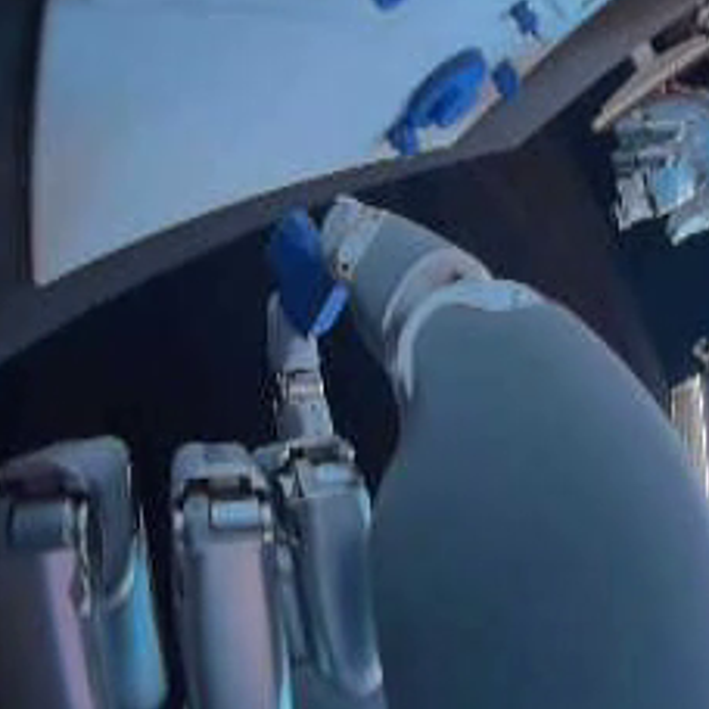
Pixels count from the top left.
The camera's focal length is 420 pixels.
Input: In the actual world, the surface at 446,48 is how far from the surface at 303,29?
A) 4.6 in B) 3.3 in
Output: A)
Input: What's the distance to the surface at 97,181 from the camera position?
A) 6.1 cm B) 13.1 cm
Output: B)
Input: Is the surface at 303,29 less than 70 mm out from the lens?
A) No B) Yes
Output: A)
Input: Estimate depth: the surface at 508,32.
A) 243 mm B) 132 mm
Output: A)
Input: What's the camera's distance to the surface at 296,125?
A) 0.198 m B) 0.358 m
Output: A)
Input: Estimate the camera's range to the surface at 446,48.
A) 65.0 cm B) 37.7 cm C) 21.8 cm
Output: C)
